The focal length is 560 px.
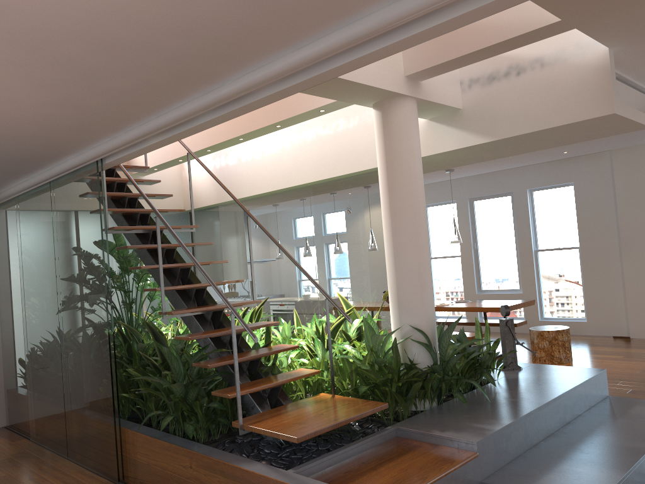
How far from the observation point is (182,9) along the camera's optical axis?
6.31 ft

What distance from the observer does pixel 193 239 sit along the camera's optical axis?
7.65 metres

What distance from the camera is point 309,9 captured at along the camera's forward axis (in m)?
2.00

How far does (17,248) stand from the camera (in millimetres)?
5385

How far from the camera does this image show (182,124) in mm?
3269

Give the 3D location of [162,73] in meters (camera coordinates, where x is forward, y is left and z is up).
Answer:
(2.52, 0.72, 0.76)

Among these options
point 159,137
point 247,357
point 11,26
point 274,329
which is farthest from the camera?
point 274,329

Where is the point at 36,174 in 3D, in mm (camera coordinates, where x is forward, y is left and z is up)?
(4587, 2351, 556)

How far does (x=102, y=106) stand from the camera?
2.92 meters

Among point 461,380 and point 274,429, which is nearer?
point 274,429

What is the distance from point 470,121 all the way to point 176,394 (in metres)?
3.01

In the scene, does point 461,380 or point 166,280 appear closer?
point 461,380

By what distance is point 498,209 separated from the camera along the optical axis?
31.1 feet

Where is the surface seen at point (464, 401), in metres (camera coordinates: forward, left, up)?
(3.70, -0.94, -1.06)

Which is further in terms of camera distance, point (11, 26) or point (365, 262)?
point (365, 262)

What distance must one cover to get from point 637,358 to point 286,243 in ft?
14.3

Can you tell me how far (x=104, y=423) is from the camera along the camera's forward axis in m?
4.03

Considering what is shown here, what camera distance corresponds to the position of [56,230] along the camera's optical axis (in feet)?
15.0

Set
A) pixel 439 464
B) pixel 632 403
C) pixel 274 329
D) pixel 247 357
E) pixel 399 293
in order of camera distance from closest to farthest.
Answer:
pixel 439 464
pixel 247 357
pixel 399 293
pixel 632 403
pixel 274 329

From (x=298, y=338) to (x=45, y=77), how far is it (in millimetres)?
3638

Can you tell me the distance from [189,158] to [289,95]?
8.17 ft

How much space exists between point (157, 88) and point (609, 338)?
755 cm

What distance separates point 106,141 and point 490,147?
2.97m
